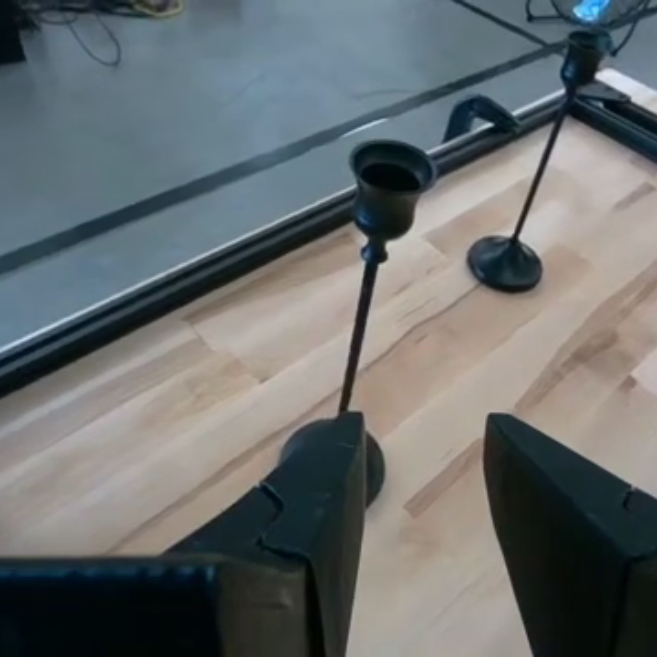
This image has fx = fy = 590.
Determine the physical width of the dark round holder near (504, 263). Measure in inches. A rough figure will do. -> 3in
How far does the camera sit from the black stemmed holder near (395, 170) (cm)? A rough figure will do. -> 22cm
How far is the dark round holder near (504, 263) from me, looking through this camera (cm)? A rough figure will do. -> 53cm
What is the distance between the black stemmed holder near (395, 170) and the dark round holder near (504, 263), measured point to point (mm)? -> 321mm
